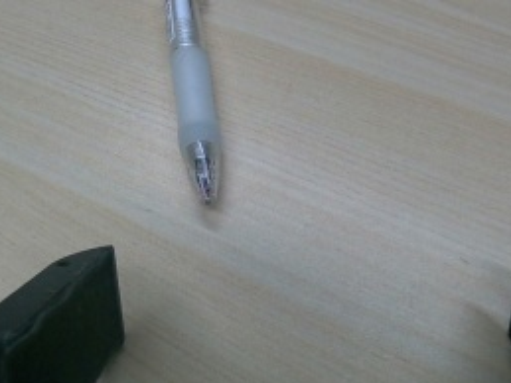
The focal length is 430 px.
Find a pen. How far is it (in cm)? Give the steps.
Location: (198, 125)
Endpoints: (176, 103), (212, 100)
Span in the image = √((212 - 176)² + (103 - 100)²) = 36 px
Real span ≈ 1.0 cm
Distance from the camera = focal length × real span / span in the image = 430 × 1.0 / 36 = 11.9 cm
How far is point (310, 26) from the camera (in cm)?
15.3
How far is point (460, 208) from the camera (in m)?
0.12
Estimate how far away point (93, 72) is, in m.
0.14
